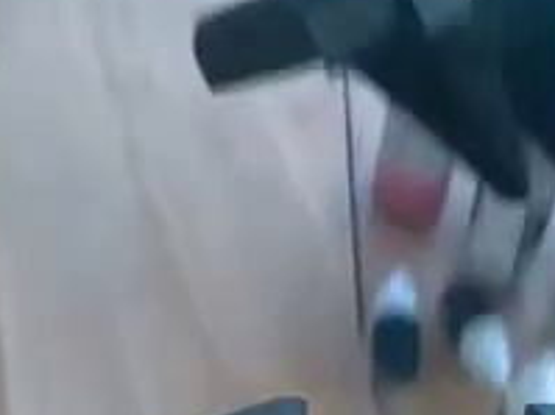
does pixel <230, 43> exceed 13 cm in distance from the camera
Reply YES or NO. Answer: YES
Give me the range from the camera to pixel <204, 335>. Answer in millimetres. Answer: About 349 mm.
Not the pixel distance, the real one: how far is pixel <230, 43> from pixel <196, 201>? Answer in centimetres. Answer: 17.0 cm
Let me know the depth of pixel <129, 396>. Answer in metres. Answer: About 0.326 m from the camera.
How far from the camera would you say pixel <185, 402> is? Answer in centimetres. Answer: Roughly 32.6 cm.
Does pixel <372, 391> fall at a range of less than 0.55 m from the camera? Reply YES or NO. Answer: YES
